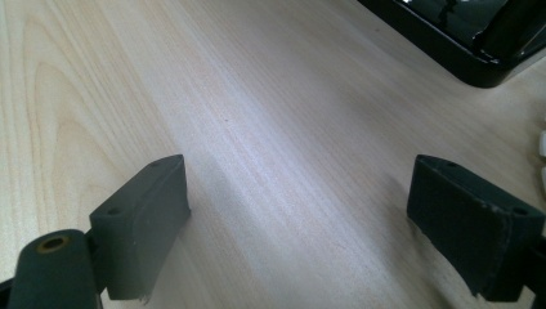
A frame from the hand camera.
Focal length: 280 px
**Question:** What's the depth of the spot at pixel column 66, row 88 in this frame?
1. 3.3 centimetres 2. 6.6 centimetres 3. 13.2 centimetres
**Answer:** 3

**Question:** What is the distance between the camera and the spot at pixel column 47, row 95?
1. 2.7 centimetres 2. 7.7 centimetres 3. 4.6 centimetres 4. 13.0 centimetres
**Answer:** 4

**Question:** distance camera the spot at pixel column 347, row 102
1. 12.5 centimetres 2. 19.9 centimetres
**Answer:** 1

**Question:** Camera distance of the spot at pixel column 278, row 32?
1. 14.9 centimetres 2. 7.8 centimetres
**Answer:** 1

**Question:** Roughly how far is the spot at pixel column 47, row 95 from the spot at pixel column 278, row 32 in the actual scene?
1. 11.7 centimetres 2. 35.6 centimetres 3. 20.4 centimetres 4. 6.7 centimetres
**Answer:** 1

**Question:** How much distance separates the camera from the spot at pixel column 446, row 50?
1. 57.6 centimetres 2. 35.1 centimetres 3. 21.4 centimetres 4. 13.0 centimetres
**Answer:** 4

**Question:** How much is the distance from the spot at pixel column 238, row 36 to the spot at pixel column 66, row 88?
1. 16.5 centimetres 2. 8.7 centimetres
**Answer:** 2

